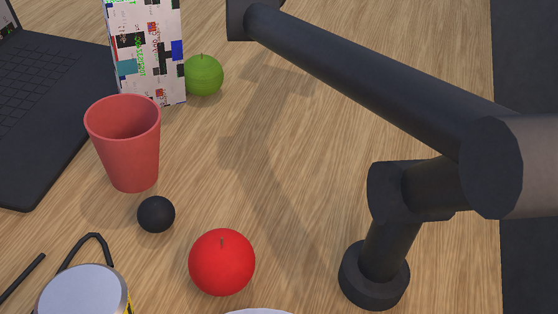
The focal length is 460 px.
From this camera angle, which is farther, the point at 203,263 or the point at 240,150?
the point at 240,150

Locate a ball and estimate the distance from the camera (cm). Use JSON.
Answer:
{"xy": [156, 214], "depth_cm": 50.1}

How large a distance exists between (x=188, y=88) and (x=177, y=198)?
0.198m

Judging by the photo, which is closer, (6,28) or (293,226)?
(293,226)

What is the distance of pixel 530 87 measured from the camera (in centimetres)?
61.8

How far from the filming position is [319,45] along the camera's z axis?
39.8 cm

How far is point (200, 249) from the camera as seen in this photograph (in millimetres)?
451

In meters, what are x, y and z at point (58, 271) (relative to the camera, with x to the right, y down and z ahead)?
(-0.230, 0.120, 0.477)

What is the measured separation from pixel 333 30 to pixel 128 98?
1.608ft

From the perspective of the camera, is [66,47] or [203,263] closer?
[203,263]

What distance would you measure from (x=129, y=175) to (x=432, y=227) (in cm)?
37.6

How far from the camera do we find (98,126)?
21.20 inches

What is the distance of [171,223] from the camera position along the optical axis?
51.7 cm

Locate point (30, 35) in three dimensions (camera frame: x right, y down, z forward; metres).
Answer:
(-0.421, -0.206, 0.773)

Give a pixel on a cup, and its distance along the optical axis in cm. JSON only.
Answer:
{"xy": [131, 154], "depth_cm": 50.9}

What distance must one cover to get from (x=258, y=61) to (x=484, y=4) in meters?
0.599

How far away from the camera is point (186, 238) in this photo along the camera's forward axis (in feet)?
1.729

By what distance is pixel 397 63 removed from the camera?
334 millimetres

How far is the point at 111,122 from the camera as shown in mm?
556
